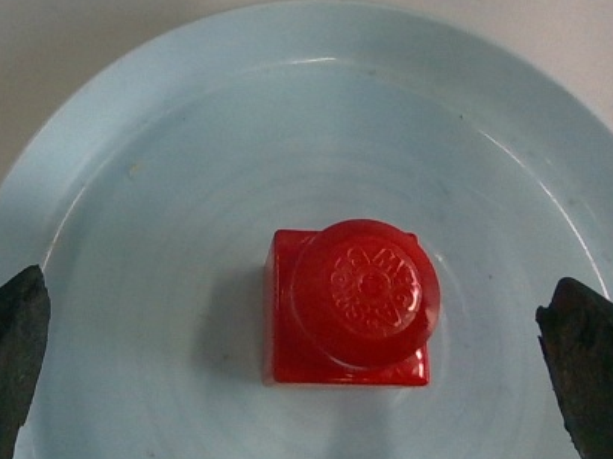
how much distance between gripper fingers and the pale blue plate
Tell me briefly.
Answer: The pale blue plate lies roughly 3 inches from the fingertips.
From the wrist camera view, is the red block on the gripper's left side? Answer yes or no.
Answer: no
